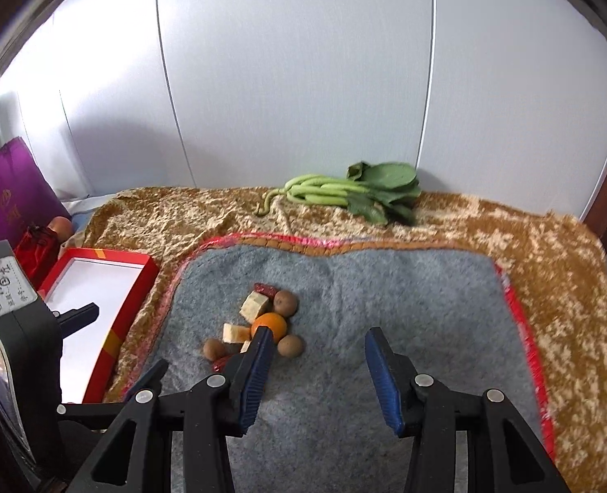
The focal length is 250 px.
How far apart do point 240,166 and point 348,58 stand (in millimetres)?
244

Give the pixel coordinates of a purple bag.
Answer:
[11, 191]

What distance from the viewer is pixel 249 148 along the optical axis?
37.6 centimetres

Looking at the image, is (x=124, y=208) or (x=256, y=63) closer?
(x=256, y=63)

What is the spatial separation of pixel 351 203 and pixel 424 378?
0.295 meters

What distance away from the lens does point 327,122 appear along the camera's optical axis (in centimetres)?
32.3

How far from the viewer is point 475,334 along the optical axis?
0.640ft

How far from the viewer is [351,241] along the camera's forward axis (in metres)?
0.296

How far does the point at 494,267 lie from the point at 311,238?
23.1cm

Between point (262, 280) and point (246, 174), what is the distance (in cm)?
21.2

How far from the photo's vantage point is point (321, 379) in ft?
0.653

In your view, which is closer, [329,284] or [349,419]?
[349,419]

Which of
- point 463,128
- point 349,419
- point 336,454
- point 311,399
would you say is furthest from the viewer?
point 463,128

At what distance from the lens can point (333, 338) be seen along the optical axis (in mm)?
225

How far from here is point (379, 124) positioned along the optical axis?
1.007 feet

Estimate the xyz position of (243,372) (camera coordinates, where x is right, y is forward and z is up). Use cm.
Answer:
(-2.2, 7.8, -4.3)

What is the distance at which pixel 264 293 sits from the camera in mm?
254

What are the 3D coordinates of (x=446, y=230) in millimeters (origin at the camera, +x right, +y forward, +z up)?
(192, 299, 25)
